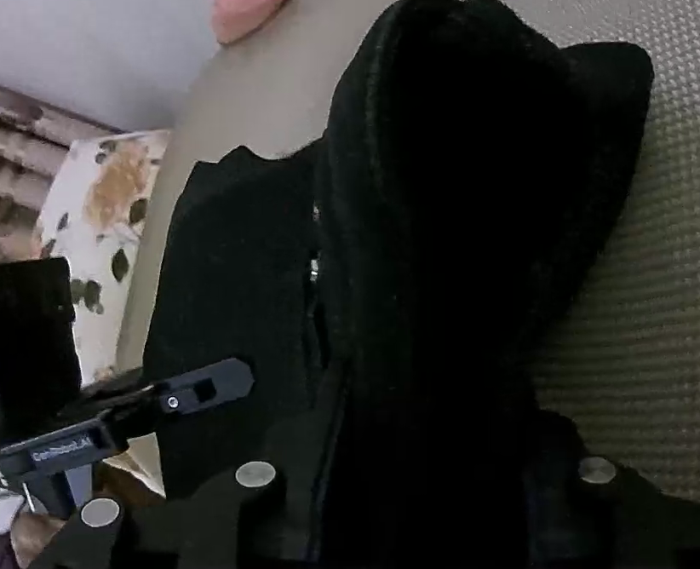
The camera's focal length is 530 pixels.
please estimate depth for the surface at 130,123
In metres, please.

The surface at 130,123 lies at roughly 1.202 m from the camera.

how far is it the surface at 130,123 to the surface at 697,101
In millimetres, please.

distance from the surface at 130,123 to the surface at 697,101 is roughly 1321 mm

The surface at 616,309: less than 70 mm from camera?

Nope

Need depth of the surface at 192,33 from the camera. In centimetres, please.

The surface at 192,33 sits 84.5 cm from the camera.

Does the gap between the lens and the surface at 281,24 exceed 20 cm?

Yep

